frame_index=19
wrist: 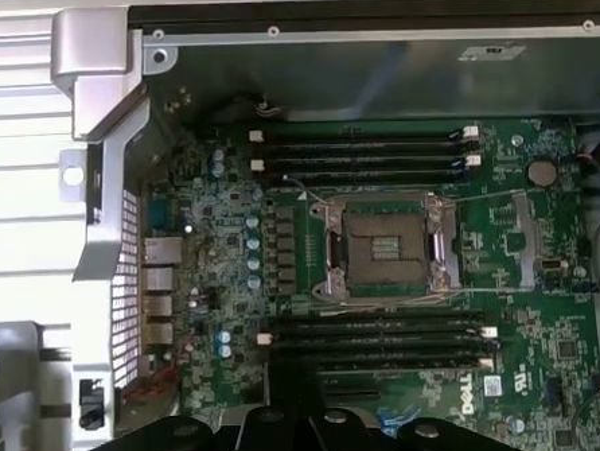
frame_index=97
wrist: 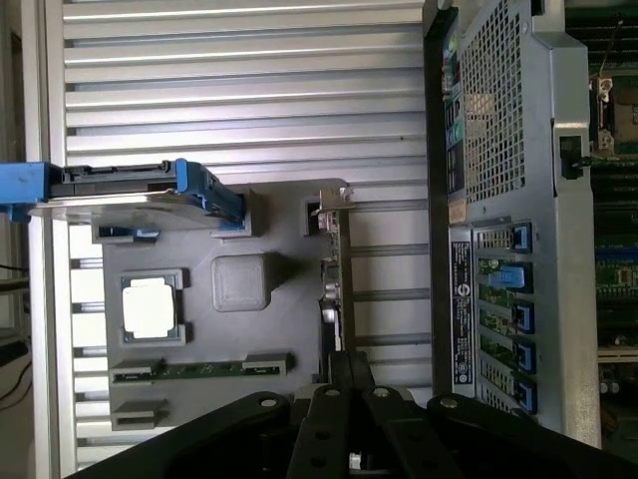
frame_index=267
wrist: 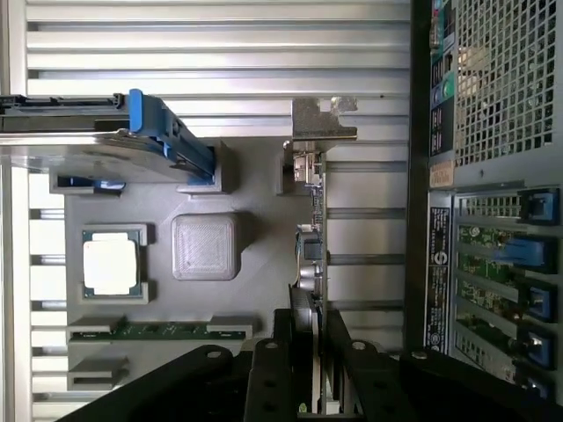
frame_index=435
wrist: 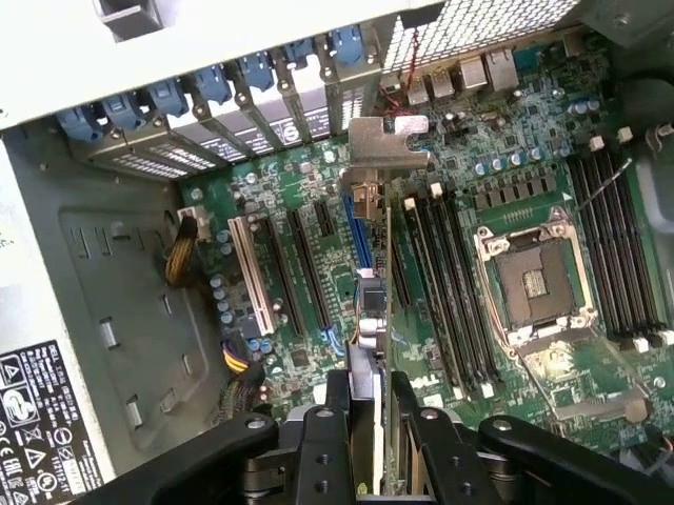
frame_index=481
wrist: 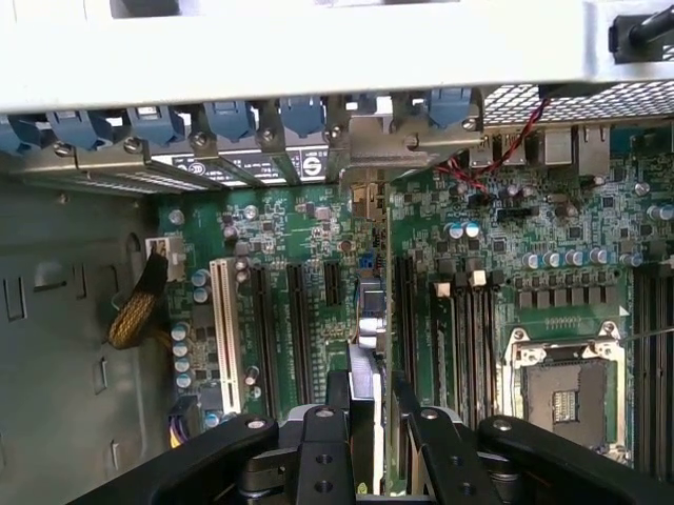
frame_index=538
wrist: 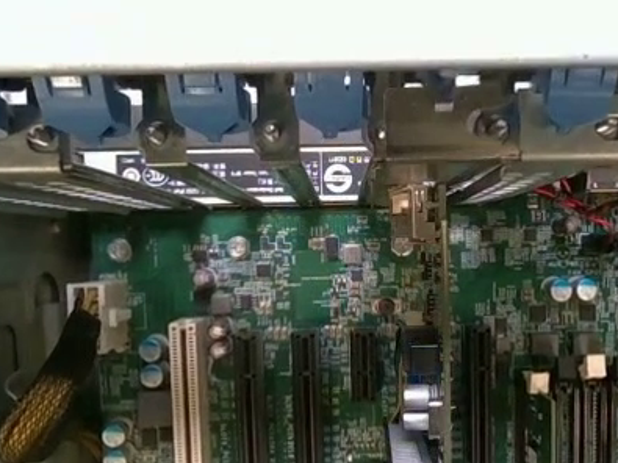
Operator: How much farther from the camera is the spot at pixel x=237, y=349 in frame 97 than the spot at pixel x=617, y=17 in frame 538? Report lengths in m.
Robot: 0.271
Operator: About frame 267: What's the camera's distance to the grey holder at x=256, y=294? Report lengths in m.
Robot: 0.289
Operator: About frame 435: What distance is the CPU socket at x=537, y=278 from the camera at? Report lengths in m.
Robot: 0.302
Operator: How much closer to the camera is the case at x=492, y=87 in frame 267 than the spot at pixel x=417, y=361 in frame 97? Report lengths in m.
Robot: 0.151
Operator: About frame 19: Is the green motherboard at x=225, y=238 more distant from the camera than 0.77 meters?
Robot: No.
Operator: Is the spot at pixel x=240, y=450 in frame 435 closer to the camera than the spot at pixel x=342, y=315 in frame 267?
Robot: Yes.
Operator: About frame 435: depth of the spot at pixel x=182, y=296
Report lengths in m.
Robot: 0.272
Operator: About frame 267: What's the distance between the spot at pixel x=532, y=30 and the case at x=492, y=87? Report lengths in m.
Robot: 0.036
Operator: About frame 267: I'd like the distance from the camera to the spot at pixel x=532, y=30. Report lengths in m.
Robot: 0.160
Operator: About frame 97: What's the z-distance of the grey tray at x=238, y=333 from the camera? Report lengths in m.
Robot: 0.340
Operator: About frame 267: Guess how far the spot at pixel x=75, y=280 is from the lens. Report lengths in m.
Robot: 0.287
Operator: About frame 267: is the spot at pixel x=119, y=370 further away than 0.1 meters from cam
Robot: Yes.
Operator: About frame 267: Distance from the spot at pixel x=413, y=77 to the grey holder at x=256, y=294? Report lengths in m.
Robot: 0.217
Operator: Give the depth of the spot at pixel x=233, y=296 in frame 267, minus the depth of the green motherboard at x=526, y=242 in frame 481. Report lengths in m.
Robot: 0.048
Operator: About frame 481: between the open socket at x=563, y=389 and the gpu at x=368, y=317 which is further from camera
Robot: open socket
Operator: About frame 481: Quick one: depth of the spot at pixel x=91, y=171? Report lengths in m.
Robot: 0.129
